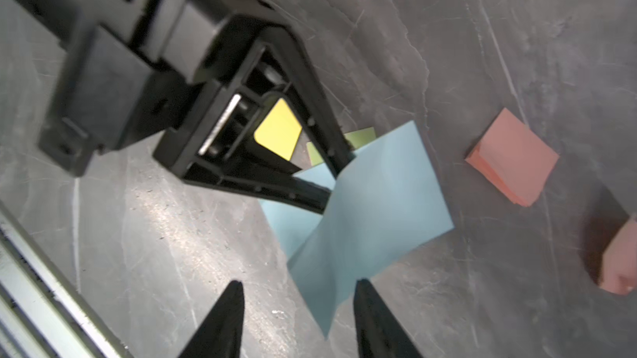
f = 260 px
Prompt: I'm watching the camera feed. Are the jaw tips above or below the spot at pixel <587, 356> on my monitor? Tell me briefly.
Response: The jaw tips appear above the spot at pixel <587, 356> in the image.

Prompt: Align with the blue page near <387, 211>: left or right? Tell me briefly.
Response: Right, I think.

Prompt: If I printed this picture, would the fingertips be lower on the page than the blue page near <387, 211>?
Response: Yes.

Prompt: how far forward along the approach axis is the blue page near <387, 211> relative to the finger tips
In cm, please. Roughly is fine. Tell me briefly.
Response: The blue page near <387, 211>: 3 cm.

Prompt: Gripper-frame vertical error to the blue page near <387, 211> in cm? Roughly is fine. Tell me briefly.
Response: About 1 cm up.

